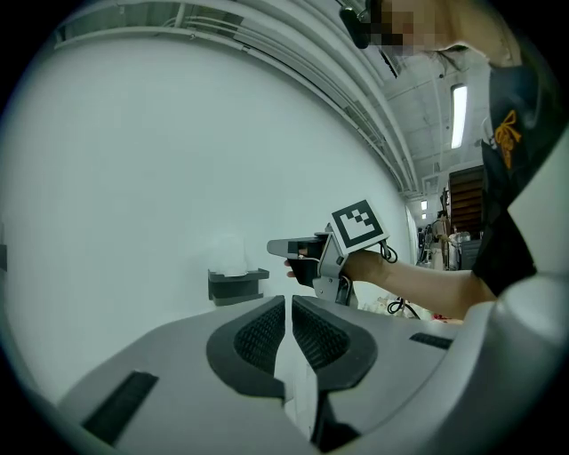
Input: How much further from the lens than the spot at (x=324, y=284) is the spot at (x=191, y=243)?
Output: 7.0 inches
Input: How far does the camera sit from the spot at (x=219, y=185)?
Output: 17.0 inches
Input: Say the depth of the spot at (x=208, y=135).
Output: 16.3 inches
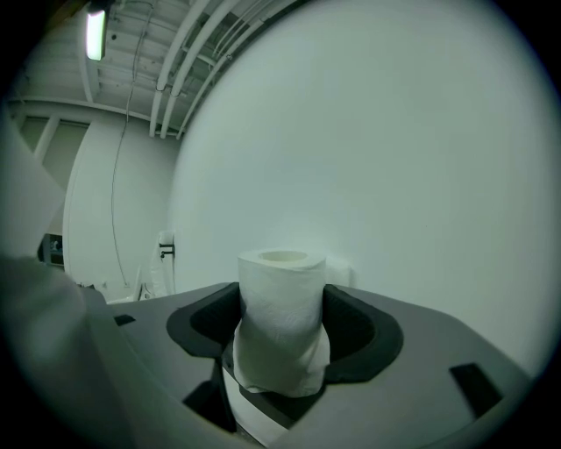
Input: How far does the camera sit from the spot at (x=204, y=175)?
Output: 17.5 inches
Input: Say the depth of the spot at (x=226, y=274).
Output: 11.2 inches
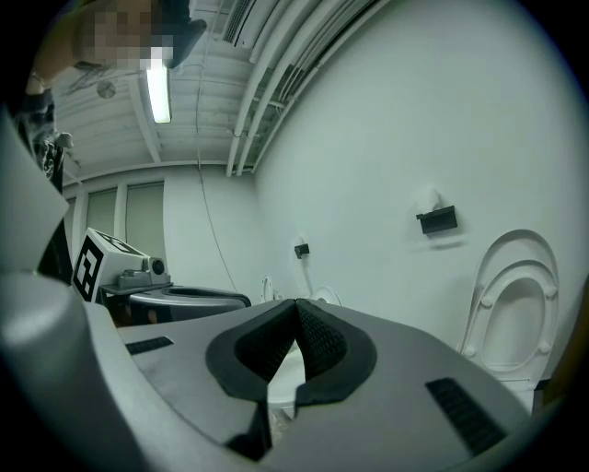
Input: How far does the camera sit from the spot at (x=235, y=289)?
Output: 76.6 inches
Input: Say the depth of the spot at (x=306, y=290).
Output: 54.8 inches
